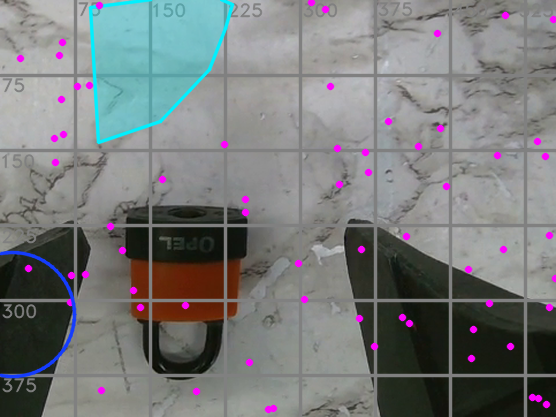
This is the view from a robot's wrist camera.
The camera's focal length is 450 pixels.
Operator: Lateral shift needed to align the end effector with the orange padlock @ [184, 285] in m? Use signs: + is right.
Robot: -0.012
